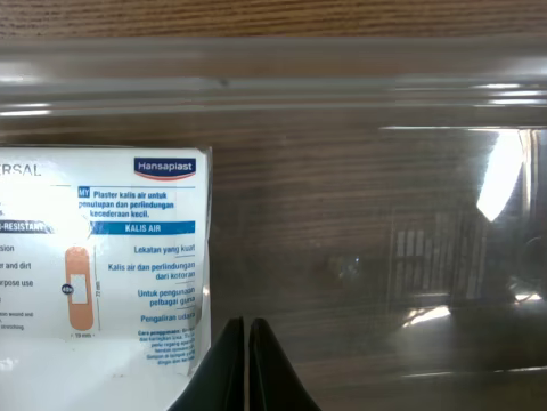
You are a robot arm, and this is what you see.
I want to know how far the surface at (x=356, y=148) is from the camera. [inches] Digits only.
5.9

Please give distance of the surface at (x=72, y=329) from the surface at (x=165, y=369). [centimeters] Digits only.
2.7

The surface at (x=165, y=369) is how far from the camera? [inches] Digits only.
3.9

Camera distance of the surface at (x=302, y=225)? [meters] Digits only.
0.153

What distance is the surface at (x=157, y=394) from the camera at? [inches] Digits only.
3.9

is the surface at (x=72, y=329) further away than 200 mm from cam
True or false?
false

